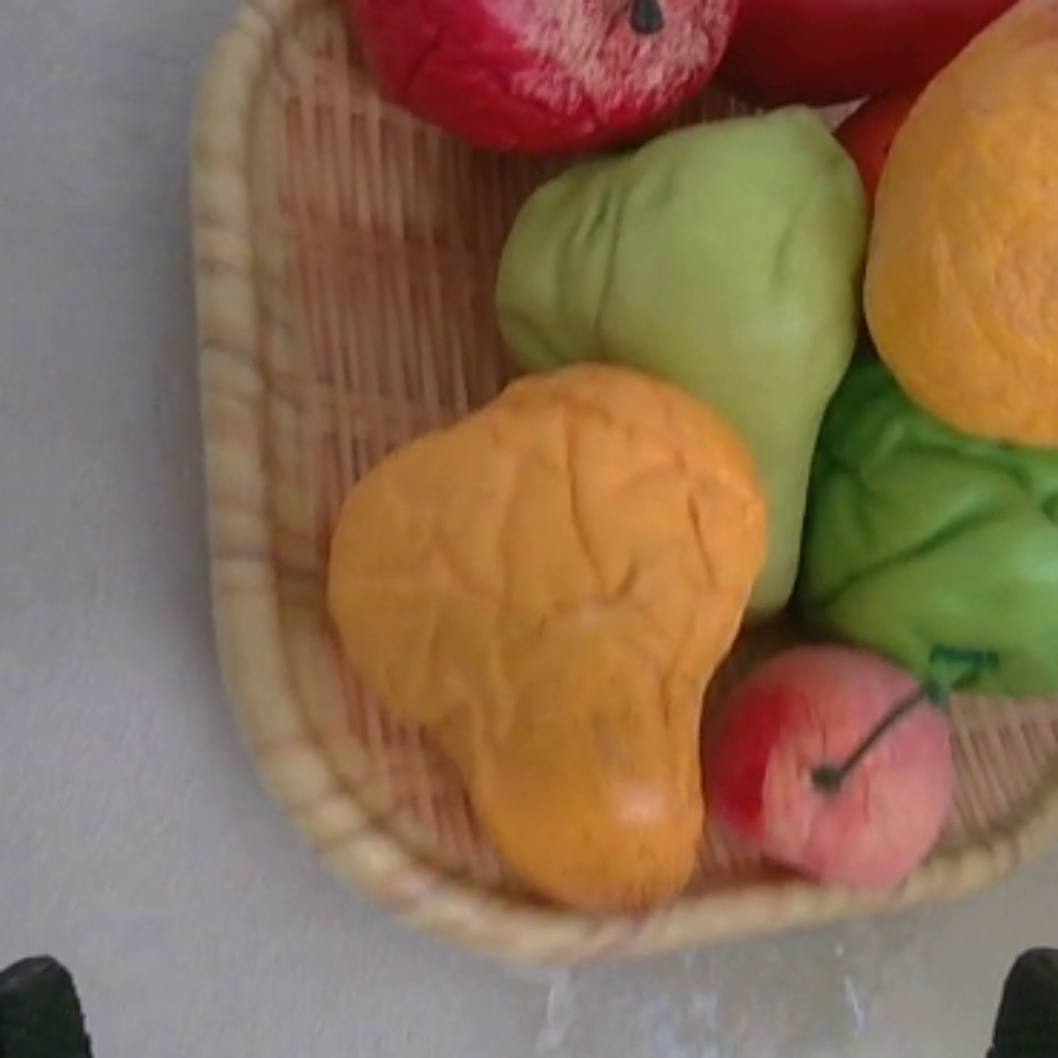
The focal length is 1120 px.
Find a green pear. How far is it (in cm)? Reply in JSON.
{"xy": [706, 256], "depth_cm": 17.5}
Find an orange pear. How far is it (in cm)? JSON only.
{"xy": [551, 617], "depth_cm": 14.6}
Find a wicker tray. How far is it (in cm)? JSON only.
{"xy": [256, 695], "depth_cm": 17.3}
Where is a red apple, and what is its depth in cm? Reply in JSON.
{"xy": [531, 30], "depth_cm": 17.0}
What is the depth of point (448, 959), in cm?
20.2
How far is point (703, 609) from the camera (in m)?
0.156
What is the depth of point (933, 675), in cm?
20.8
